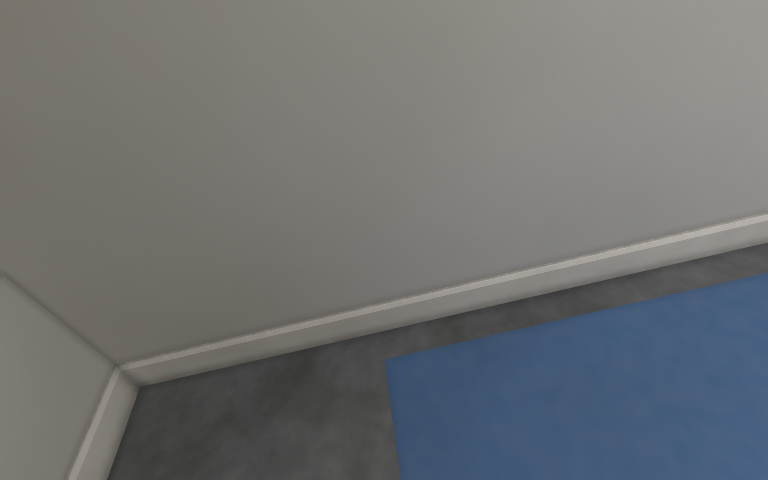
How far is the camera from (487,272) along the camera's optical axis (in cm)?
102.0

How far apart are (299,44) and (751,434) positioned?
1.050 metres

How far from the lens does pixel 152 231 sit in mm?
821

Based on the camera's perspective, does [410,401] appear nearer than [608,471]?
No

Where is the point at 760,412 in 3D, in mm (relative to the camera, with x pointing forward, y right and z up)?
(779, 715, -328)

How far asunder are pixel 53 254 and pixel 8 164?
8.18 inches

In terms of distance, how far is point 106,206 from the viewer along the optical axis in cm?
77.1

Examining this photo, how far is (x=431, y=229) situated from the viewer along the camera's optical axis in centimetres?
90.6

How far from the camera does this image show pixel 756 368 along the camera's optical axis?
2.746 ft

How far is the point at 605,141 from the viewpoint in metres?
0.810

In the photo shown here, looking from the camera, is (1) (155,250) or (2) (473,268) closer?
(1) (155,250)

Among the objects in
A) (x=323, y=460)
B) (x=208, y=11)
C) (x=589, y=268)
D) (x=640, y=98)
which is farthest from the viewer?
(x=589, y=268)

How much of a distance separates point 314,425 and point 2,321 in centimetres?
67.3

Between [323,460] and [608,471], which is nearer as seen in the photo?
[608,471]

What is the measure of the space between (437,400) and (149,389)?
0.790 meters

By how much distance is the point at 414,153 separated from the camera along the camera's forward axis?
77.6 centimetres

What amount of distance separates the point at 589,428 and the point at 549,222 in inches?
17.08

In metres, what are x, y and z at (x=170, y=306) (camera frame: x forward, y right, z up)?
(0.965, -0.503, -0.157)

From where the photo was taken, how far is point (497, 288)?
41.07 inches

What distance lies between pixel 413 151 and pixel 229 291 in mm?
537

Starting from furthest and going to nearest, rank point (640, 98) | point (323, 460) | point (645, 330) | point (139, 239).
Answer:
point (645, 330), point (323, 460), point (139, 239), point (640, 98)

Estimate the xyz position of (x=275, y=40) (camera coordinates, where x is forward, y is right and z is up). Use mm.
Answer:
(621, -164, 302)

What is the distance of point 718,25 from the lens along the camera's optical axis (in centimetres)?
68.6
